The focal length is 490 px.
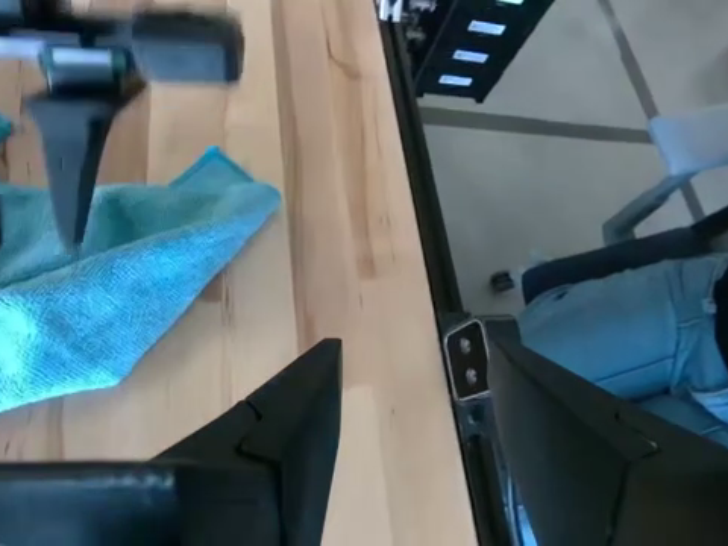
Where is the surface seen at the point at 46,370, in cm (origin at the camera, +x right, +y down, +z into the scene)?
(-16.0, 4.9, 25.0)

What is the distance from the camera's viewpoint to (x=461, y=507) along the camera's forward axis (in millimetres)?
289

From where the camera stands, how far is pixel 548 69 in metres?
1.933

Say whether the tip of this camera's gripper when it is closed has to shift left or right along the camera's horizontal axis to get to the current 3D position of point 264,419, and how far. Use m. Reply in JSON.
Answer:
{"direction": "left", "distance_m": 0.027}

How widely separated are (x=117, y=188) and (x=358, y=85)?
0.203 metres

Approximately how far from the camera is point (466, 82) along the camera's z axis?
1.751 ft

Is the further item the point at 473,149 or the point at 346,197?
the point at 473,149

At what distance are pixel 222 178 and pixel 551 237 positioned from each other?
1.433 metres

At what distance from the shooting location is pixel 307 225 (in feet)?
1.108

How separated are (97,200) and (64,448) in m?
0.139

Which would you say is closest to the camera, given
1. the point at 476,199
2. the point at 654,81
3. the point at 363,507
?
the point at 363,507

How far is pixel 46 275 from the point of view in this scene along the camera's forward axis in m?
0.262

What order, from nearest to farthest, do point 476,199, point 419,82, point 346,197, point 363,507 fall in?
point 363,507 < point 346,197 < point 419,82 < point 476,199

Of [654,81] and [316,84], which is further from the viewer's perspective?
[654,81]

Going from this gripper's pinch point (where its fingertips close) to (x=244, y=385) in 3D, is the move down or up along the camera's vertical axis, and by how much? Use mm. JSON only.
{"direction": "down", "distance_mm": 46}

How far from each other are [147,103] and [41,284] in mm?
152

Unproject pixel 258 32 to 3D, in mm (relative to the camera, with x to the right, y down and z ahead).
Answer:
(-84, -192, 395)

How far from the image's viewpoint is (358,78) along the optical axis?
40.5 cm

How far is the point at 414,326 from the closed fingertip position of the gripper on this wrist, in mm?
221

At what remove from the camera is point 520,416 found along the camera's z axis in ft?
0.285

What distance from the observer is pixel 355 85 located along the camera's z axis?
0.401m

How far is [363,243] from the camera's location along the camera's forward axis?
34.4cm

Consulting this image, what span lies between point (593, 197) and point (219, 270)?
168.8 cm

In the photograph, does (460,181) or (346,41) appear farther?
(460,181)

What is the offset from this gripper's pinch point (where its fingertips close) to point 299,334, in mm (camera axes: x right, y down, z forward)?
(-53, 18, 197)

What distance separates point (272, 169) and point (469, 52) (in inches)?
10.91

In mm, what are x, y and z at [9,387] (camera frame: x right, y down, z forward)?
(-175, 57, 245)
